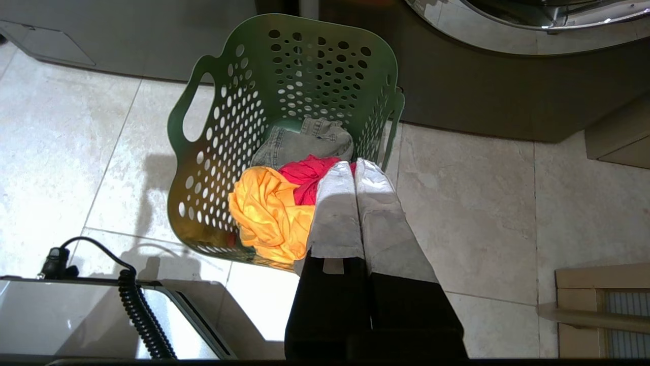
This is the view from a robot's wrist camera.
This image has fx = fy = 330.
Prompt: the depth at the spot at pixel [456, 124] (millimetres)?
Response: 818 mm

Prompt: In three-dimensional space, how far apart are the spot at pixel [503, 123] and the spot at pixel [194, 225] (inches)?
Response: 28.0 in

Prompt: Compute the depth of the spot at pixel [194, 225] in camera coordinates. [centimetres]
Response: 49.7 cm

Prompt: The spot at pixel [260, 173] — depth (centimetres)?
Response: 65.8 cm

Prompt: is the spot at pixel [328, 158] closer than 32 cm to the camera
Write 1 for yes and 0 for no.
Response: 0

